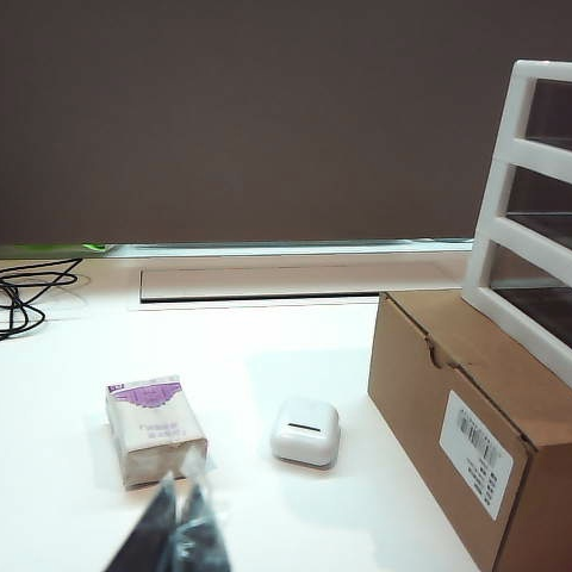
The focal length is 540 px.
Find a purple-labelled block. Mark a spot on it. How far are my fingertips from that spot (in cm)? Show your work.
Where the fingertips would meet: at (181, 504), depth: about 9.5 cm
Purple-labelled block: at (155, 430), depth: about 33.8 cm
Ahead = object depth - fingertip depth = 33.8 - 9.5 = 24.3 cm
Right of the fingertips: about -4.0 cm
Down from the fingertips: about 5.2 cm
Distance = sqrt(ahead^2 + right^2 + down^2) = sqrt(24.3^2 + (-4.0)^2 + 5.2^2) = 25.2 cm
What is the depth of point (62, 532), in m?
0.301
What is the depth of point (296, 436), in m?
0.346
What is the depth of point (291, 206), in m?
0.685
